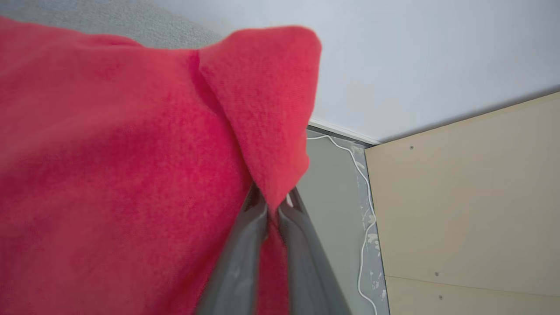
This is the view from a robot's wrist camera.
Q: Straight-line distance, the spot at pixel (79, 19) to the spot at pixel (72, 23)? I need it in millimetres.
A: About 8 millimetres
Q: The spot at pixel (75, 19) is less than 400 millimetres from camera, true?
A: Yes
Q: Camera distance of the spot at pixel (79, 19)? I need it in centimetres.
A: About 17.3 centimetres
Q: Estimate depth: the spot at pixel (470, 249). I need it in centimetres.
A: About 63.8 centimetres
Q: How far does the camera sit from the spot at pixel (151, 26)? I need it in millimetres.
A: About 221 millimetres
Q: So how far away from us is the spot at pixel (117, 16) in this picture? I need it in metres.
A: About 0.199 metres
